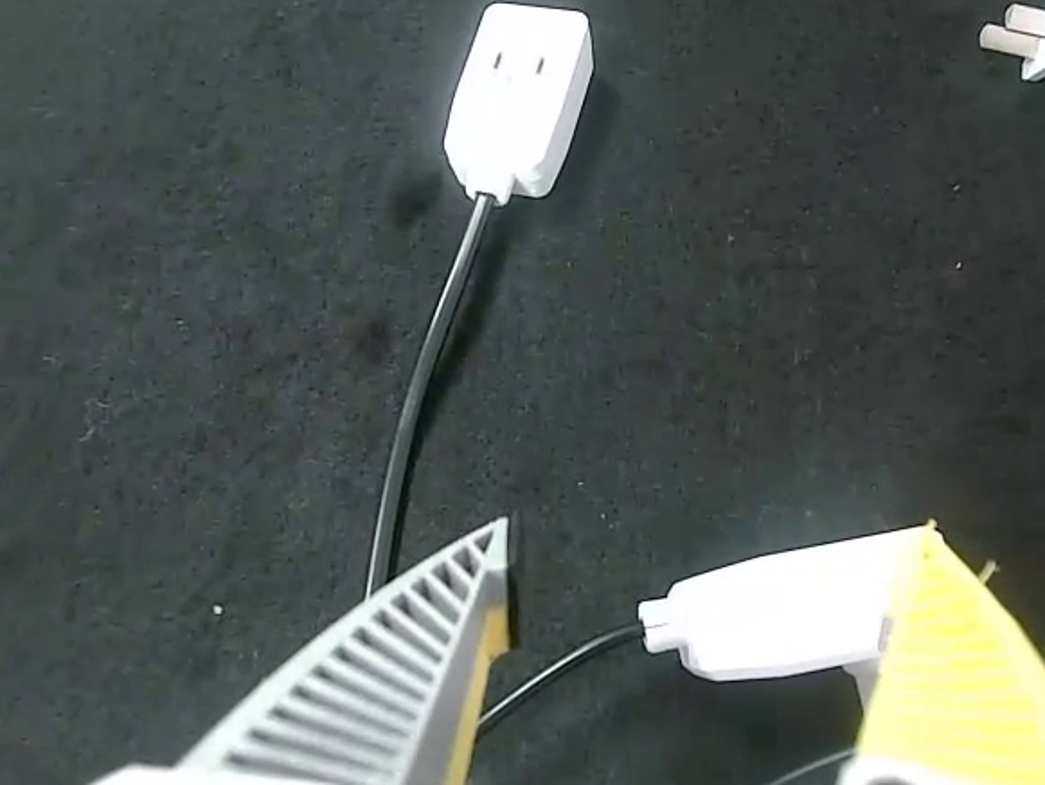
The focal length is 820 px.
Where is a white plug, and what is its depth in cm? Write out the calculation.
Location: (526, 78)
Endpoints: (458, 83), (576, 121)
Size in the image = sqrt((576 - 458)^2 + (121 - 83)^2) = 124 px
True size ≈ 3.2 cm
Distance = focal length * true size / size in the image = 820 * 3.2 / 124 = 21.2 cm
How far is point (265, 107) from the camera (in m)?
0.238
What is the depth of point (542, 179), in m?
0.210
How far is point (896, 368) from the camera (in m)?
0.191
